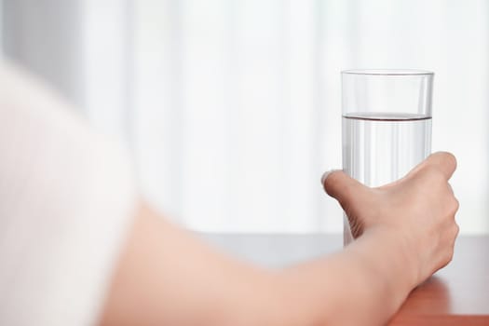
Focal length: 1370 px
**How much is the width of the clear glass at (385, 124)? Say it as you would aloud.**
sixty-five millimetres

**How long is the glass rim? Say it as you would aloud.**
sixty-eight millimetres

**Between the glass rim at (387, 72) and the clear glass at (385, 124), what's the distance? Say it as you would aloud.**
thirty-nine millimetres

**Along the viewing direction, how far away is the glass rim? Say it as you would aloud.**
one thousand millimetres

